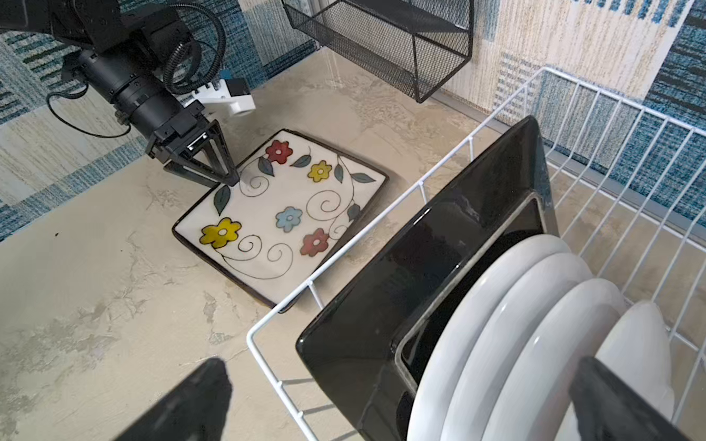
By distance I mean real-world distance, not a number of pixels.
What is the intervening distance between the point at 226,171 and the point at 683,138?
56.6 cm

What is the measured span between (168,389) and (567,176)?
0.537 meters

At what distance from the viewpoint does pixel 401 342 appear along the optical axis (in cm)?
19.9

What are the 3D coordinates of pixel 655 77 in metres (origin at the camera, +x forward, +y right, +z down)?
(0.349, 0.348, -0.152)

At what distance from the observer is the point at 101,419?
41.8 cm

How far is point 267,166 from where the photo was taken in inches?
21.30

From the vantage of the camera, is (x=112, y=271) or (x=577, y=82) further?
(x=112, y=271)

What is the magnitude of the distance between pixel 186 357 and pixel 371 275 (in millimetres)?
323

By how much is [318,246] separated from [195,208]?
0.192 m

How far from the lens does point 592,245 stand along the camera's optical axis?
15.69 inches

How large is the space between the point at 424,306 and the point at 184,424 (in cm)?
13.9

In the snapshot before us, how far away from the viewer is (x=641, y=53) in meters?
0.346

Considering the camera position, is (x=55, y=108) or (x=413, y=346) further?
(x=55, y=108)

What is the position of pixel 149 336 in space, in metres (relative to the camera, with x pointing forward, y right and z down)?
(0.458, -0.227, 0.120)

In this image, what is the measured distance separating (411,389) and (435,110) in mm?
466

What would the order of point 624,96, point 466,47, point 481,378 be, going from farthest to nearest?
point 466,47 > point 624,96 > point 481,378

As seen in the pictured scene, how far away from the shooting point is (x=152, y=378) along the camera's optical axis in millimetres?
429

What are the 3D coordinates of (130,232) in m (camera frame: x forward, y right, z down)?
(0.551, -0.305, 0.011)

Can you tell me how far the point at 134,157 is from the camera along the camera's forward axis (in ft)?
2.335

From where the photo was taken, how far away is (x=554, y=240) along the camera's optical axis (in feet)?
0.785

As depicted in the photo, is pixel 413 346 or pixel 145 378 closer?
pixel 413 346

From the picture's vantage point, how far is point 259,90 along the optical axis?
0.690 meters

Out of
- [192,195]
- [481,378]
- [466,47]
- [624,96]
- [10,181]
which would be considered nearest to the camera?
[481,378]
